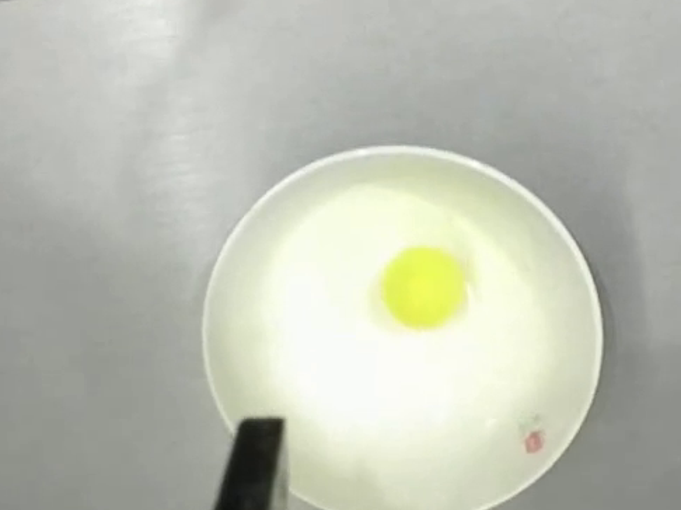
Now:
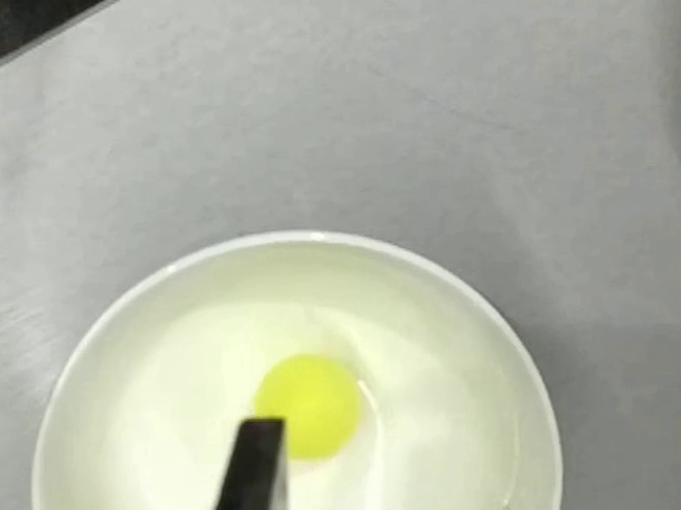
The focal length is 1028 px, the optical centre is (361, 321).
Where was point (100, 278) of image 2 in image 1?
[305, 132]
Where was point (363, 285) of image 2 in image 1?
[498, 213]
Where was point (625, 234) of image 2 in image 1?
out of view
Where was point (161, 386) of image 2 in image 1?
[321, 230]
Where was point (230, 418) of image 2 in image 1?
[361, 273]
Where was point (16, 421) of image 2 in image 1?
[204, 214]
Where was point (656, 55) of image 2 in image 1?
out of view
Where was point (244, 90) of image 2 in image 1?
[467, 29]
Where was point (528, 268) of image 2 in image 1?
[631, 247]
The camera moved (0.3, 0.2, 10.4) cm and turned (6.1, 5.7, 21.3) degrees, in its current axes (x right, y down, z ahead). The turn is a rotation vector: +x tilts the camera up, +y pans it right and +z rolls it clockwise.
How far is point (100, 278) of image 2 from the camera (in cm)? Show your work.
Match in image 1: (305, 132)
Lens distortion: small
With the camera's turn undone = (305, 132) rotated by (-6.1, -5.7, -21.3) degrees = (160, 291)
Disparity in x = 160 - 100 = 60 px
Pixels from centre = 160 - 361 = -201 px
Depth = (focal length * move right - pixels from centre * move ahead) / disparity = (1028 * 0.3 - (-201) * 10.4) / 60 = (308.4 - (-2090.4)) / 60 = 2398.8 / 60 = 40.0 cm
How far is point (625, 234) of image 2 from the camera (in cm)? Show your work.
Match in image 1: out of view, so can't triangulate
Depth by eye: about 41.6 cm
